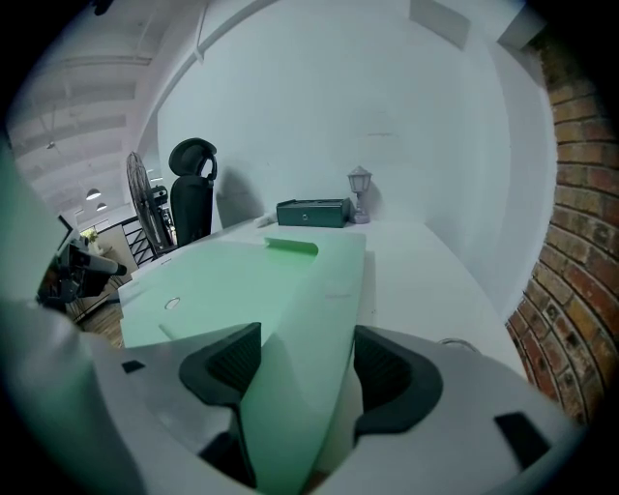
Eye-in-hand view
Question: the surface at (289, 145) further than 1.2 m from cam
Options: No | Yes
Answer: No

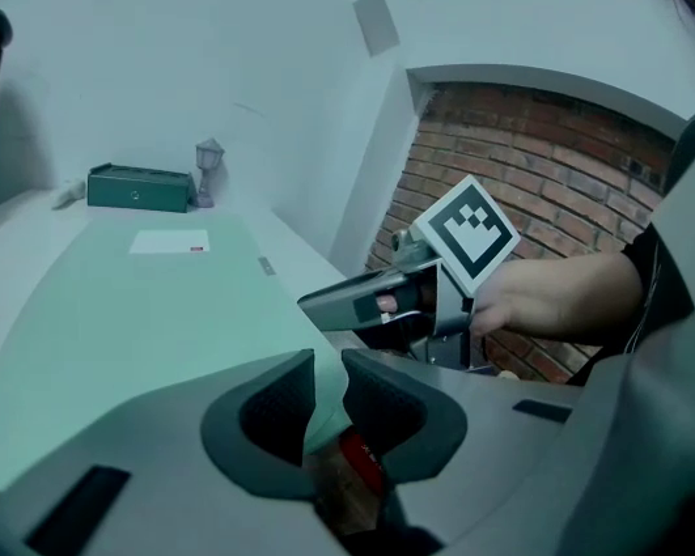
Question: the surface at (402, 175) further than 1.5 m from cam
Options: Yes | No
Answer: No

